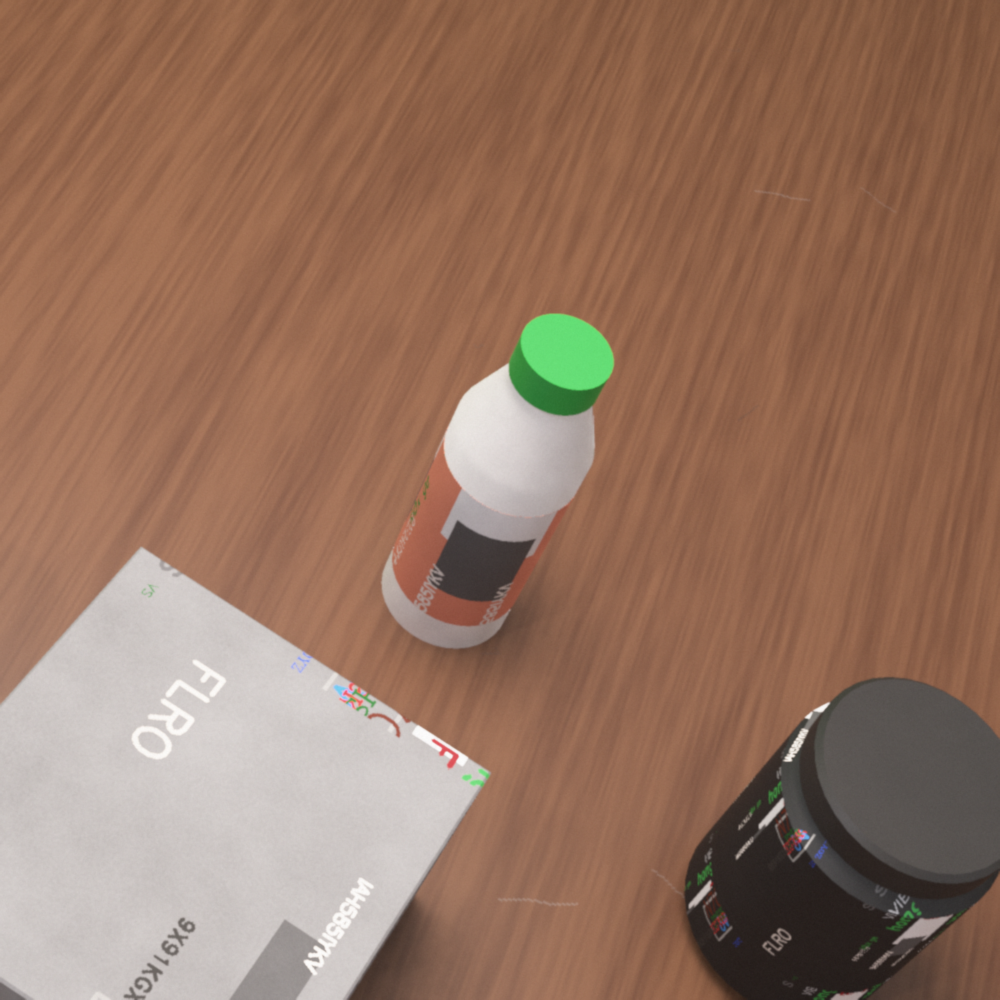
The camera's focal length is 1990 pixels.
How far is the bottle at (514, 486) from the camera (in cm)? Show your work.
Physical size ~ 4.6 cm
Endpoints: (438, 448), (564, 511)
Size in the image = sqrt((564 - 438)**2 + (511 - 448)**2) = 141 px
Depth = focal length * physical size / size in the image = 1990 * 4.6 / 141 = 64.9 cm
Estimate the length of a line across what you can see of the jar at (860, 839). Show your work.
Physical size ~ 12.1 cm
Endpoints: (722, 978), (981, 719)
Size in the image = sqrt((981 - 722)**2 + (978 - 719)**2) = 366 px
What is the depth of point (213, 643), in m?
0.573
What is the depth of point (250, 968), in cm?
51.9
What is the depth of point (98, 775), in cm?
53.8
